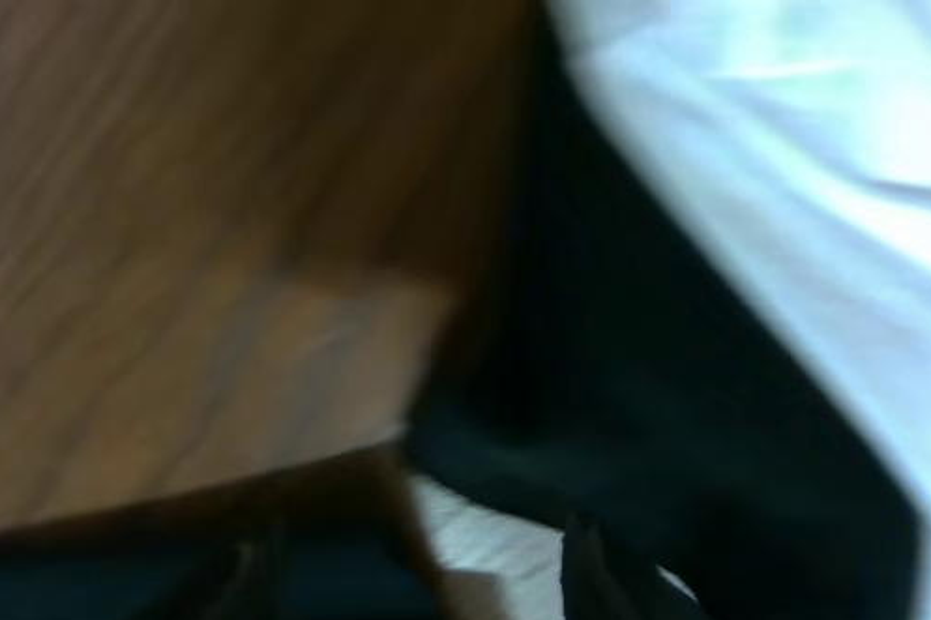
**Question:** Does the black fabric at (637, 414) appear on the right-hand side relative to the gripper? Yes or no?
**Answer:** yes

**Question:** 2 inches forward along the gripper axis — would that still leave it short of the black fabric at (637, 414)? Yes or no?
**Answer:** no

